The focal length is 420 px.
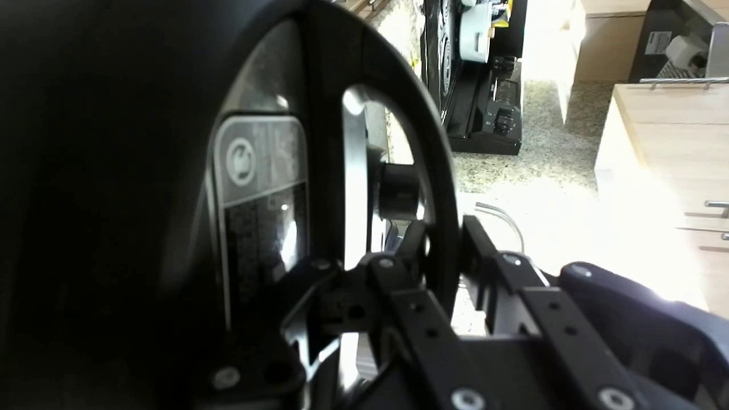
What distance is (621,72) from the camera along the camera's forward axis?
187.5 centimetres

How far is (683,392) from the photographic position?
9.6 cm

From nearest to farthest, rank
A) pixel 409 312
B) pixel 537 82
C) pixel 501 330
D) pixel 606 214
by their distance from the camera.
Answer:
pixel 409 312 < pixel 501 330 < pixel 606 214 < pixel 537 82

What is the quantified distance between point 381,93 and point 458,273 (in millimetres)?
67

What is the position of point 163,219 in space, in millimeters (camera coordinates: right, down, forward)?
(-40, 3, 82)

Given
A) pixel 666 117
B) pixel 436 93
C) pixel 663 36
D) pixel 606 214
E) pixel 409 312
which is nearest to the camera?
pixel 409 312

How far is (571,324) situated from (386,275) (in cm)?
4.8

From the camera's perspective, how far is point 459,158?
1.55 metres

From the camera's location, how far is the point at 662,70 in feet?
5.36

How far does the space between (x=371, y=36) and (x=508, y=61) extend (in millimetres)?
1968

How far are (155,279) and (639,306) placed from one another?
0.11m

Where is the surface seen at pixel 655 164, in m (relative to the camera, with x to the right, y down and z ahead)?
(0.625, -0.091, 0.907)

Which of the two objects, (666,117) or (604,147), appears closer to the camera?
(666,117)

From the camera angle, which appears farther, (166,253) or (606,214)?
(606,214)

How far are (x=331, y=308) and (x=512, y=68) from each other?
6.524ft

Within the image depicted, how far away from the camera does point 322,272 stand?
0.12 meters

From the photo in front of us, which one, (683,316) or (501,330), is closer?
(683,316)

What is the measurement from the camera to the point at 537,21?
8.156 feet

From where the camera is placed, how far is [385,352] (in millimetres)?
108

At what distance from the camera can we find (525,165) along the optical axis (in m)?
1.47

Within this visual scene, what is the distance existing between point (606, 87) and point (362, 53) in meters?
2.08

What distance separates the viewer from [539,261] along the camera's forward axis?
1146 mm

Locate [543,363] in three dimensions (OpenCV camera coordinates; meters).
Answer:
(0.037, 0.033, 0.088)
